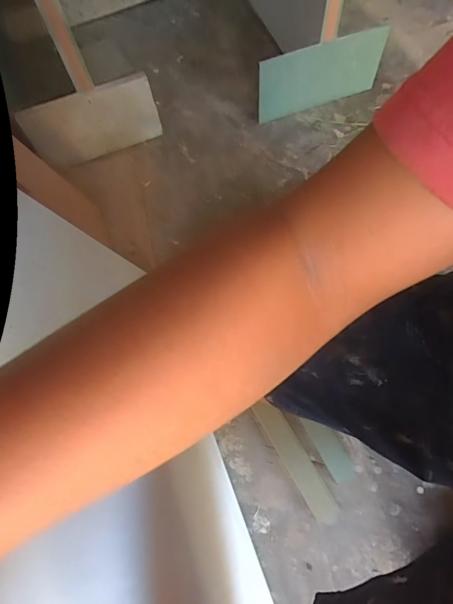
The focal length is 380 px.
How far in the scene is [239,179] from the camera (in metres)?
0.825

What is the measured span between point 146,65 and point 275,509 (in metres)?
1.070

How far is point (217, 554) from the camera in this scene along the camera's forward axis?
473 mm

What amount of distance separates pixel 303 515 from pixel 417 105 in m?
0.572

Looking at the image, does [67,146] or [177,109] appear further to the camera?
[177,109]

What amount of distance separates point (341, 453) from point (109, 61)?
1064 millimetres

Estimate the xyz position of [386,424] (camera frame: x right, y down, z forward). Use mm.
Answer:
(173, 132, 414)

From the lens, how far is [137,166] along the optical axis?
833mm

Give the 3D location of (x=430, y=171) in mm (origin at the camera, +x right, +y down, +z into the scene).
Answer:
(73, -47, 137)

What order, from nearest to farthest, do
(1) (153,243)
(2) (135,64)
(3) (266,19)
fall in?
1. (1) (153,243)
2. (2) (135,64)
3. (3) (266,19)

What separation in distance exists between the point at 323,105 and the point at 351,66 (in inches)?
3.77

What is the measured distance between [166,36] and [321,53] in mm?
490

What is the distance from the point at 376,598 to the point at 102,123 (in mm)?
868

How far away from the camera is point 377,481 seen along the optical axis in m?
0.573

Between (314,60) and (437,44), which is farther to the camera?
(437,44)

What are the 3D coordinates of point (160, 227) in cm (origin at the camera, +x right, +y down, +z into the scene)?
(-13.6, -15.3, 78.6)

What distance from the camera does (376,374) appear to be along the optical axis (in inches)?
16.48

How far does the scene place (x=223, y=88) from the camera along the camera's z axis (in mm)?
916

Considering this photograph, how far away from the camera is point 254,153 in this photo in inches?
33.44

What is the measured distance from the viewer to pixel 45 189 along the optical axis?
0.674 meters

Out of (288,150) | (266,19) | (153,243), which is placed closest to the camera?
(153,243)

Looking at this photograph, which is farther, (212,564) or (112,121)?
(112,121)

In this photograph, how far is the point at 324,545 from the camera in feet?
1.787
